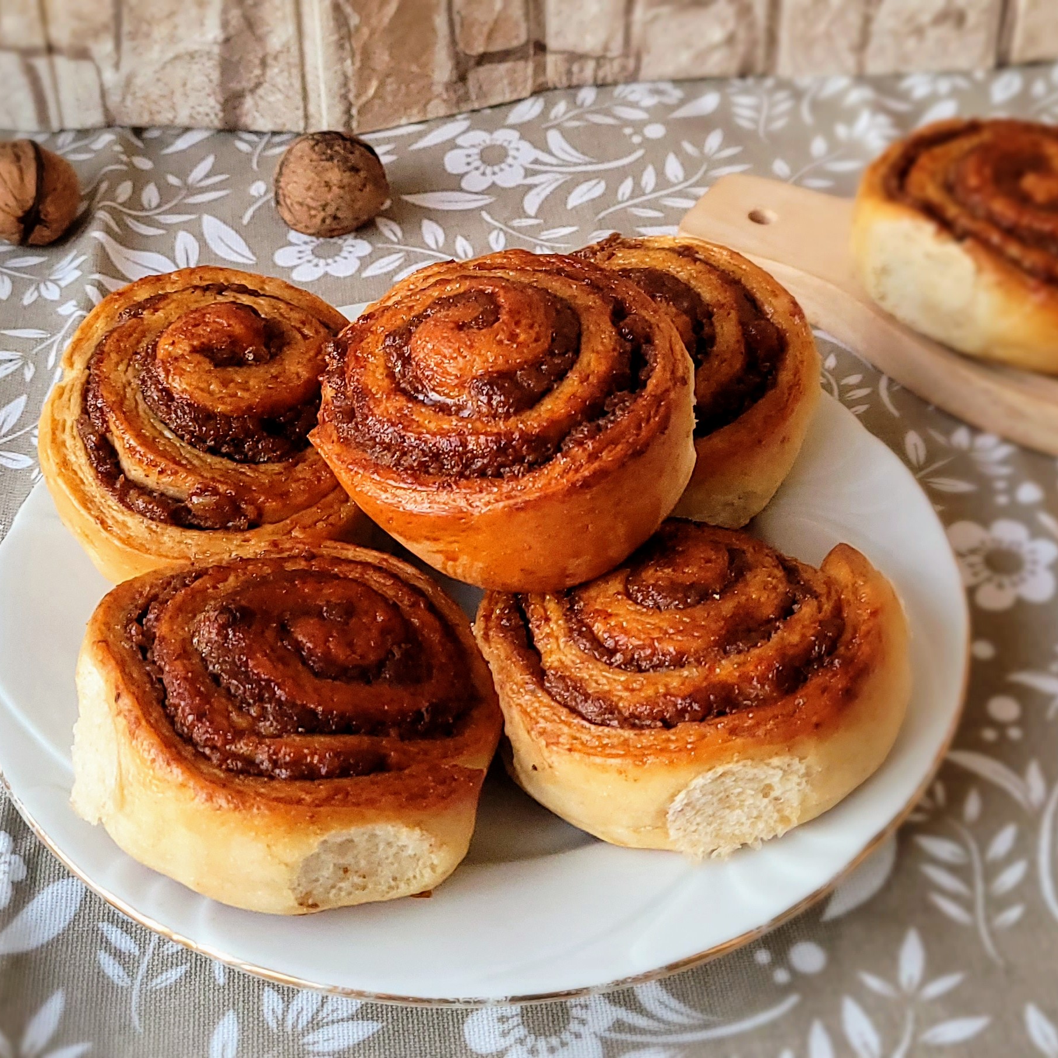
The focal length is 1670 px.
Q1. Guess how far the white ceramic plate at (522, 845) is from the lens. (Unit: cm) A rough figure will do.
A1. 39

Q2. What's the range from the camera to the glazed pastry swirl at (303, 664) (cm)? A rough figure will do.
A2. 37

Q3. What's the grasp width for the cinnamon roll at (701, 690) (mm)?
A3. 91

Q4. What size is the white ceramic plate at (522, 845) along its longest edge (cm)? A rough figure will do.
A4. 21

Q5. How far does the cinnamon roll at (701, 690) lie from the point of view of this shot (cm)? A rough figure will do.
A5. 37

